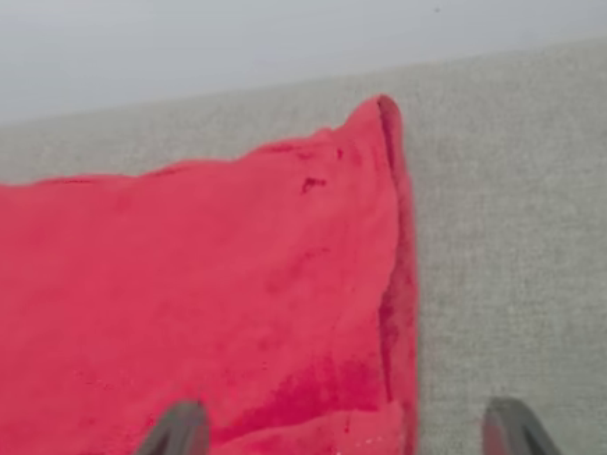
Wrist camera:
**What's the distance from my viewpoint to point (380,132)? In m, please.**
approximately 0.252 metres

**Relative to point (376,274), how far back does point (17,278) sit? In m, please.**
approximately 0.044 metres

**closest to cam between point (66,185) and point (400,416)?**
point (400,416)

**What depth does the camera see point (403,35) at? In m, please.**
approximately 0.470 metres

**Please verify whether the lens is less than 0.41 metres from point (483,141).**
yes

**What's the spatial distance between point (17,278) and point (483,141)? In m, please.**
approximately 0.176 metres

